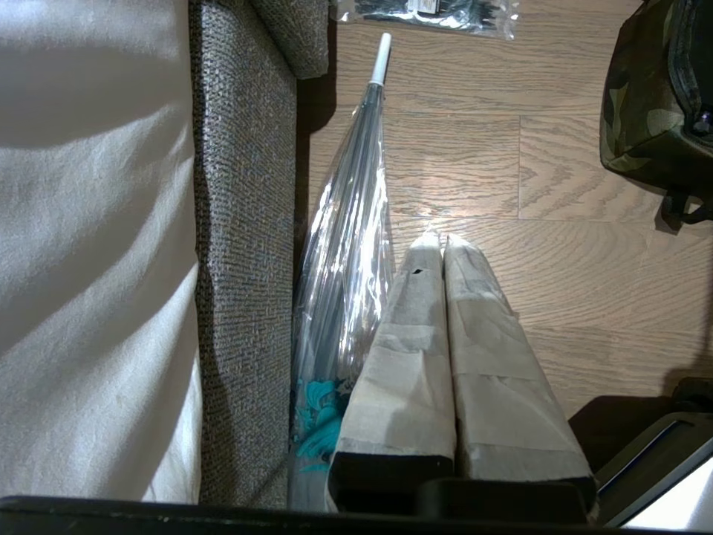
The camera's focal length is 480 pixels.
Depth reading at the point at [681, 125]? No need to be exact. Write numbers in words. forty-three centimetres
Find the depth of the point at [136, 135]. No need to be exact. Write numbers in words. twenty-two centimetres
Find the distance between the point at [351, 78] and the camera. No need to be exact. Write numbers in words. sixty-two centimetres
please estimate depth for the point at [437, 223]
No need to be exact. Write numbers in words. sixty centimetres
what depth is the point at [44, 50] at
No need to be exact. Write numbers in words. seventeen centimetres
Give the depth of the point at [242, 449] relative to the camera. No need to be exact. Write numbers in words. thirty-five centimetres
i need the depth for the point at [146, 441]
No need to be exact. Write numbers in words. twenty-two centimetres
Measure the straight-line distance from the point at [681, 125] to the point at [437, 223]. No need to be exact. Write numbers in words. twenty-eight centimetres
